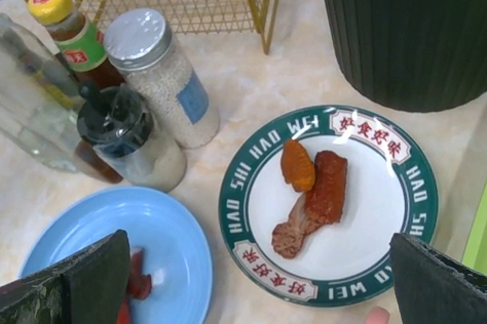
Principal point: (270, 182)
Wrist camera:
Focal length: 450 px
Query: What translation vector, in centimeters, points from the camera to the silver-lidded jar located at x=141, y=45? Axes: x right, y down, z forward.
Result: (-10.5, -11.2, 36.1)
